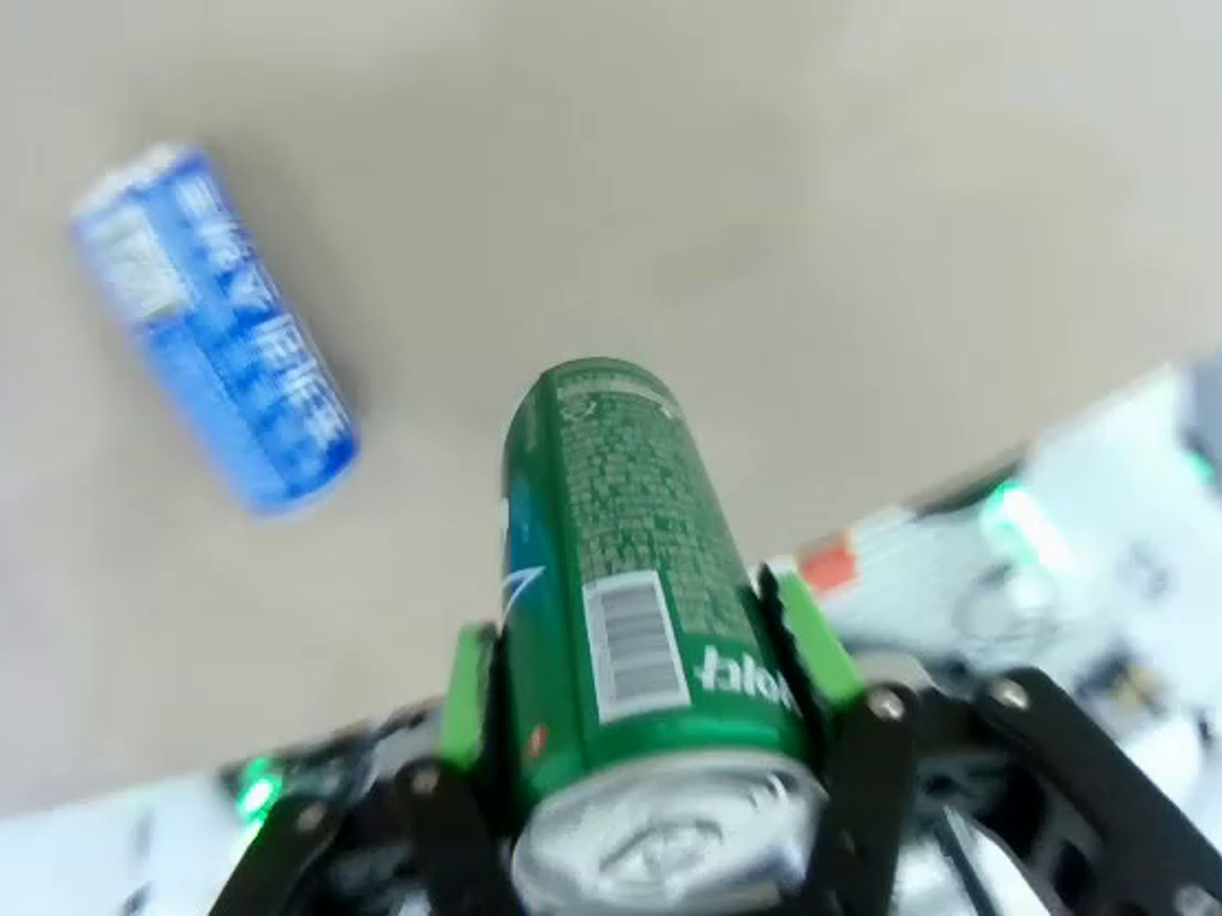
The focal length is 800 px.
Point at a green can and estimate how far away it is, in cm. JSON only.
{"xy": [615, 589], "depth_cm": 12.7}
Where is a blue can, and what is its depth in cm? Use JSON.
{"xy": [219, 326], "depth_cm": 24.0}
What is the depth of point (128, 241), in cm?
21.8
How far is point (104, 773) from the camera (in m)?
0.438
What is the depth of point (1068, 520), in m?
0.493
